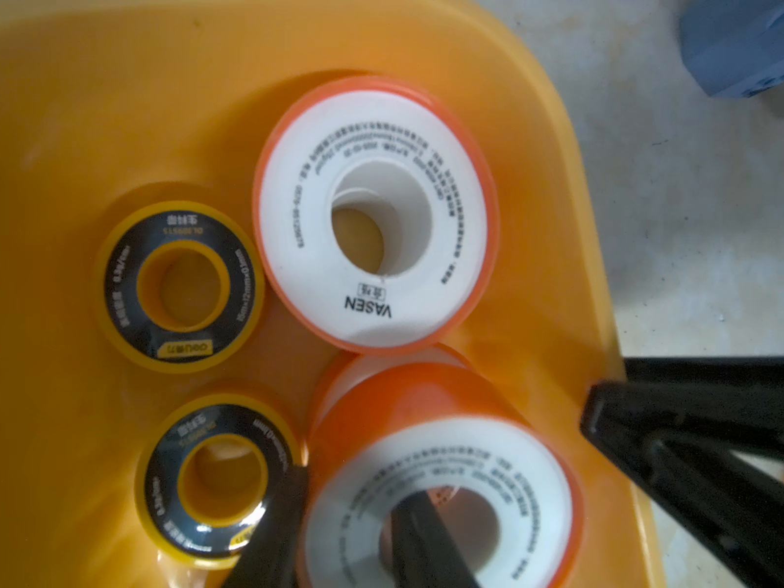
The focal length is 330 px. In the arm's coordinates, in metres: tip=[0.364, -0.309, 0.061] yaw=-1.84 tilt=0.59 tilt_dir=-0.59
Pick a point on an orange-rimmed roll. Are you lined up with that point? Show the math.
Orange-rimmed roll: pixel (424, 429)
Going straight down, the gripper lands at: (356, 480)
Gap right in the picture: about 0.008 m
Gap up in the picture: about 0.021 m
Picture right, in the arm's axes = (cos(yaw), sin(yaw)) = (cos(-1.84), sin(-1.84)) = (-0.266, -0.964)
Picture up, in the arm's axes = (-sin(yaw), cos(yaw)) = (0.964, -0.266)
Move = gap right * picture right + gap up * picture up = 0.008 * (-0.266, -0.964) + 0.021 * (0.964, -0.266) = (0.018, -0.013) m
Goal = tip + move = (0.364, -0.309) + (0.018, -0.013) = (0.382, -0.322) m
Distance to move = sqrt(0.018^2 + (-0.013)^2) = 0.022 m
Lined up (within 0.02 m)? 0.022 >= 0.02, so no
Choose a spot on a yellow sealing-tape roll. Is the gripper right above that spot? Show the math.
Yellow sealing-tape roll: pixel (175, 329)
Going straight down, the gripper lands at: (356, 480)
Gap right in the picture: about -0.057 m
Gap up in the picture: about 0.040 m
Picture right, in the arm's axes = (cos(yaw), sin(yaw)) = (cos(-1.84), sin(-1.84)) = (-0.266, -0.964)
Picture up, in the arm's axes = (-sin(yaw), cos(yaw)) = (0.964, -0.266)
Move = gap right * picture right + gap up * picture up = -0.057 * (-0.266, -0.964) + 0.040 * (0.964, -0.266) = (0.054, 0.044) m
Goal = tip + move = (0.364, -0.309) + (0.054, 0.044) = (0.418, -0.265) m
Distance to move = sqrt(0.054^2 + 0.044^2) = 0.070 m
Lined up (within 0.02 m)? 0.070 >= 0.02, so no
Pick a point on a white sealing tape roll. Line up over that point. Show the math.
White sealing tape roll: pixel (368, 150)
Going straight down, the gripper lands at: (356, 480)
Gap right in the picture: about 0.001 m
Gap up in the picture: about 0.086 m
Picture right, in the arm's axes = (cos(yaw), sin(yaw)) = (cos(-1.84), sin(-1.84)) = (-0.266, -0.964)
Picture up, in the arm's axes = (-sin(yaw), cos(yaw)) = (0.964, -0.266)
Move = gap right * picture right + gap up * picture up = 0.001 * (-0.266, -0.964) + 0.086 * (0.964, -0.266) = (0.083, -0.024) m
Goal = tip + move = (0.364, -0.309) + (0.083, -0.024) = (0.447, -0.333) m
Distance to move = sqrt(0.083^2 + (-0.024)^2) = 0.086 m
Already lined up (within 0.02 m)? 0.086 >= 0.02, so no
